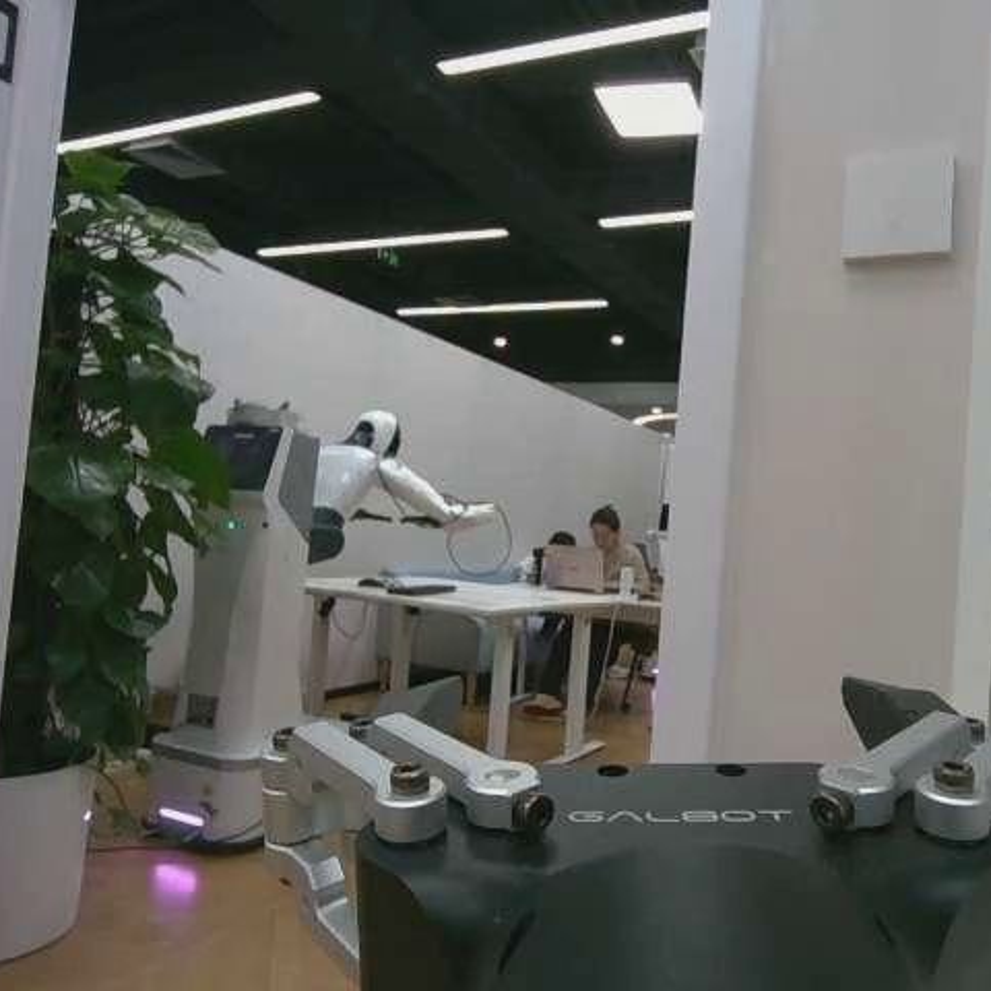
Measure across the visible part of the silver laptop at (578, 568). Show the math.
True span: about 31.5 cm
Edge pixels: (543, 566), (601, 570)
Apparent span = sqrt((601 - 543)^2 + (570 - 566)^2) = 58 px
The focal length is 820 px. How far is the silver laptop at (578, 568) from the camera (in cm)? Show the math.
Depth = focal length * true span / apparent span = 820 * 31.5 / 58 = 445.3 cm
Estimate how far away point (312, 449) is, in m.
2.491
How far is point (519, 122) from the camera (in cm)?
519.3
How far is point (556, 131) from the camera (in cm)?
548.6
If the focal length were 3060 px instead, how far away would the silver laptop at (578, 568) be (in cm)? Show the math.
Depth = focal length * true span / apparent span = 3060 * 31.5 / 58 = 1661.9 cm
